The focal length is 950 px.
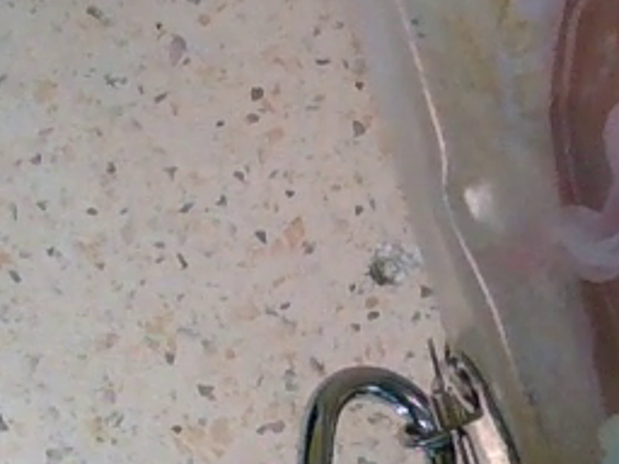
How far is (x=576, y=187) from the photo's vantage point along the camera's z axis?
107 millimetres

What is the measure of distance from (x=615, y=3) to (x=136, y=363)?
4.36 inches

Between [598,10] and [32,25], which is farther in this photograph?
[32,25]

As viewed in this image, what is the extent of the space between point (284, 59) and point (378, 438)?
72 millimetres

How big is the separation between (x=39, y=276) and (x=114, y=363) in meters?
0.021

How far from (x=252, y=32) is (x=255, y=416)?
0.071 metres

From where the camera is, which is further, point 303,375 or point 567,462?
point 303,375

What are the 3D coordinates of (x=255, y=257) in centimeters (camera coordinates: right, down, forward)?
(-1.0, 0.5, 17.5)

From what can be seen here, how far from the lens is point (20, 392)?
177 millimetres

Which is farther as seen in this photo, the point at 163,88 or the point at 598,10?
the point at 163,88

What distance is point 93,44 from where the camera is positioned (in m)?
0.178

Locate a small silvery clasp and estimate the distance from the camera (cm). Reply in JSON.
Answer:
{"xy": [479, 450], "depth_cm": 11.9}

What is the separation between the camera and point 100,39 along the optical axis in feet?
0.584

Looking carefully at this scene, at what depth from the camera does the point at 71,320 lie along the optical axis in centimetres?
17.7

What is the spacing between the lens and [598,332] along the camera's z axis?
0.349 feet

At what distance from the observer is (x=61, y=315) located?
0.177 m

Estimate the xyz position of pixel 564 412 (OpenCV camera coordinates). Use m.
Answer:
(0.030, 0.021, 0.110)

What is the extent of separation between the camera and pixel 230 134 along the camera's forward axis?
6.94 inches
